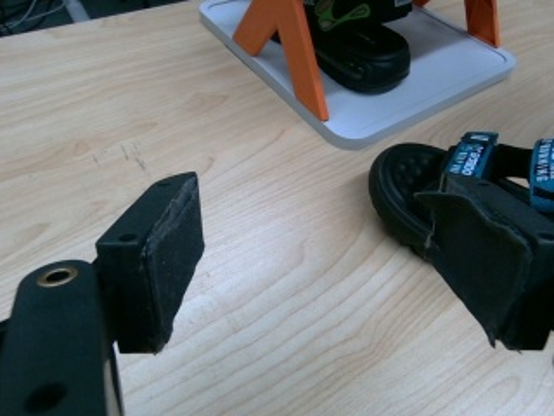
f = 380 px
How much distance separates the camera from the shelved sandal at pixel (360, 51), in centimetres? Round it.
32 centimetres

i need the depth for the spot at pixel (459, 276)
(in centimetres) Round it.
9 centimetres

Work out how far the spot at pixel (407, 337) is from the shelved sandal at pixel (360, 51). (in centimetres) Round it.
24 centimetres

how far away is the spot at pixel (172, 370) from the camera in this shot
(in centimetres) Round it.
19 centimetres

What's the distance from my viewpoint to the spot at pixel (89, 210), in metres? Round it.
0.25 metres

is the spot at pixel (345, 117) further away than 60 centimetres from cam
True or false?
false

